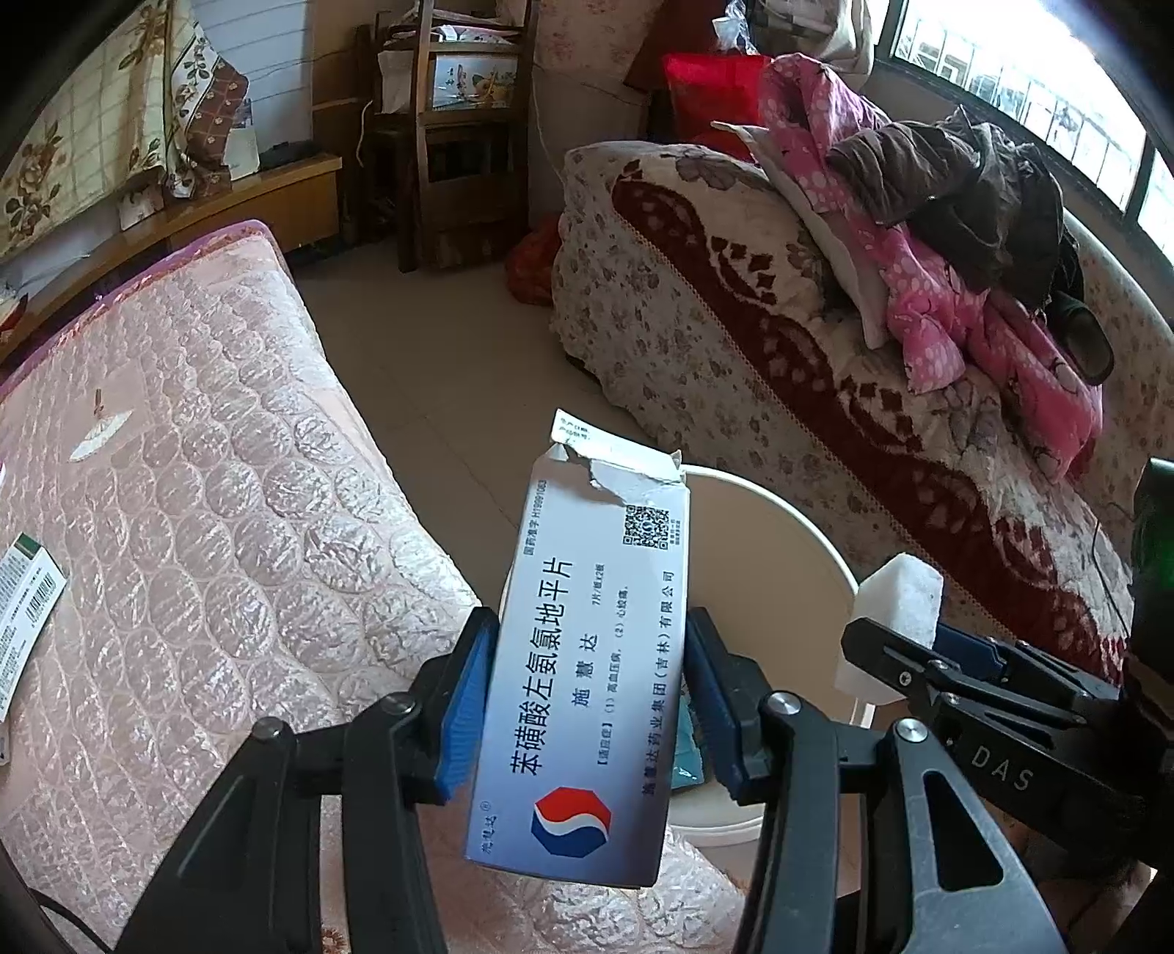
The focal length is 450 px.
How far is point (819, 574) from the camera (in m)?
0.320
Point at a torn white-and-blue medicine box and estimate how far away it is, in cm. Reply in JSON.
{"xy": [588, 588], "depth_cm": 10.9}
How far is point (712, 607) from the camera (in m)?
0.436
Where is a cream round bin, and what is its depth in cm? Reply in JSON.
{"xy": [808, 529], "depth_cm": 32.2}
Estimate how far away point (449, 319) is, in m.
1.040
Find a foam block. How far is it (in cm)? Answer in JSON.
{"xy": [899, 610], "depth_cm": 14.6}
